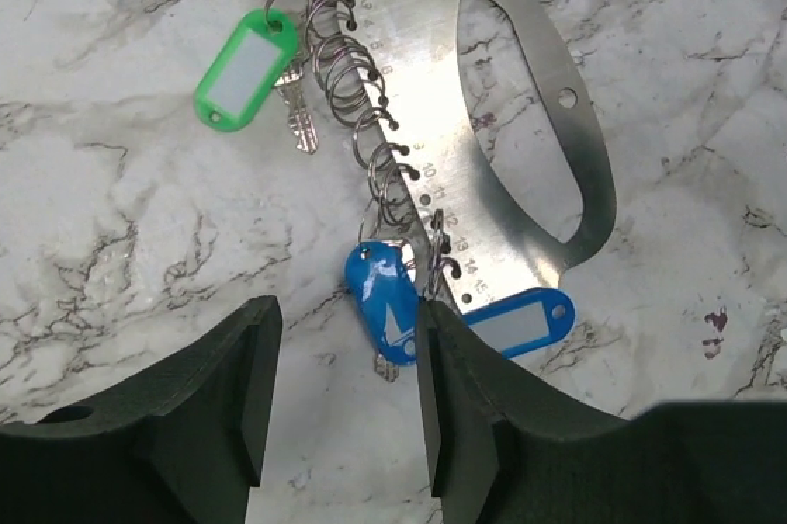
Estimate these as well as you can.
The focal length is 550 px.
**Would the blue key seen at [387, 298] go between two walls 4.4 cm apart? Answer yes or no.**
yes

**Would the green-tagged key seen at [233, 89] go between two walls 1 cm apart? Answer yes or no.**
no

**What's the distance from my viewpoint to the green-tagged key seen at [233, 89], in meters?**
0.201 m

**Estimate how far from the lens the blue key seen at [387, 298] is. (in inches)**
7.9 in

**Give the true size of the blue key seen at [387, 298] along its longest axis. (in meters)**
0.047 m

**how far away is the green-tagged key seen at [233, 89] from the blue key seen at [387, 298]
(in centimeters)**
9.5 cm

